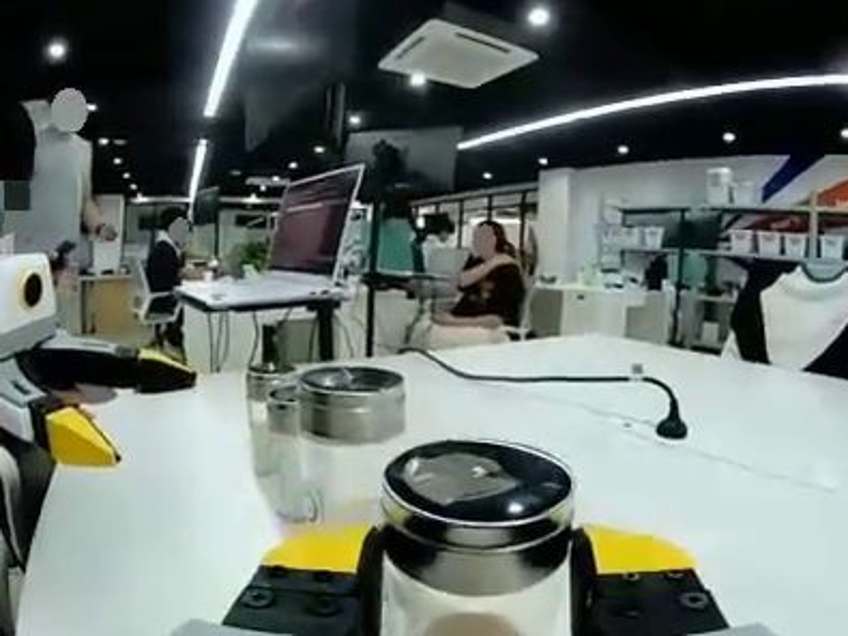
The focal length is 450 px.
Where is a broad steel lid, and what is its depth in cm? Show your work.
Location: (348, 402)
Endpoints: (299, 405), (402, 405)
Size in pixels = 402 − 299 = 103 px
Actual size ≈ 4.9 cm
Depth = focal length × actual size ÷ size in pixels = 450 × 4.9 ÷ 103 = 21.4 cm
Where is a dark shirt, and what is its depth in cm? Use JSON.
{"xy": [496, 295], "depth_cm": 249.6}
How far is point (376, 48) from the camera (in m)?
3.270
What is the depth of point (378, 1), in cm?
257.3
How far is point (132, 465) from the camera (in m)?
0.312
